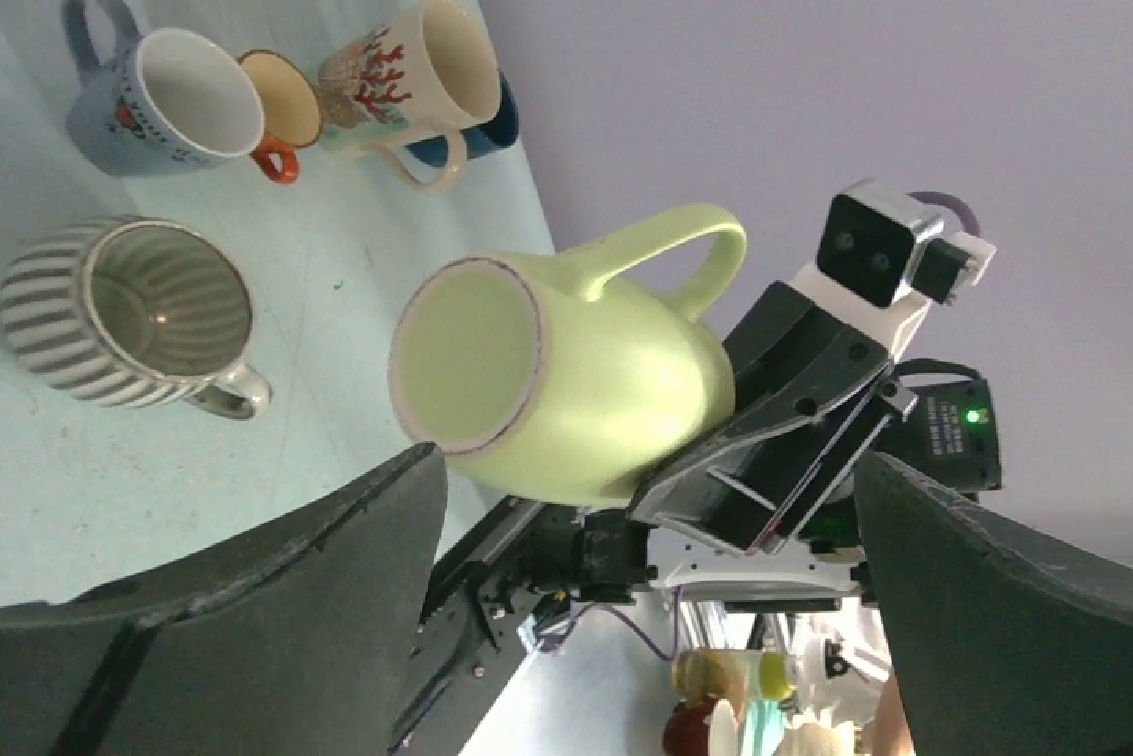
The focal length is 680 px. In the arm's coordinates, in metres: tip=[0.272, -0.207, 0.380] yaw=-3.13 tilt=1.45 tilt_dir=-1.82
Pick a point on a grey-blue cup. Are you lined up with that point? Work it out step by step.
Grey-blue cup: at (166, 117)
Where the gripper would land, going straight down: left of the picture
Gap right in the picture ≈ 0.014 m
Gap up in the picture ≈ 0.245 m
Picture right, in the arm's axes = (cos(yaw), sin(yaw)) = (cos(-3.13), sin(-3.13)) = (-1.000, -0.012)
Picture up, in the arm's axes = (-sin(yaw), cos(yaw)) = (0.012, -1.000)
Move = gap right × picture right + gap up × picture up = 0.014 × (-1.000, -0.012) + 0.245 × (0.012, -1.000) = (-0.011, -0.245) m
New position = tip + move = (0.272, -0.207) + (-0.011, -0.245) = (0.261, -0.452) m
Distance to move = √((-0.011)² + (-0.245)²) = 0.245 m
Lined up (within 0.02 m)? 0.245 ≥ 0.02, so no
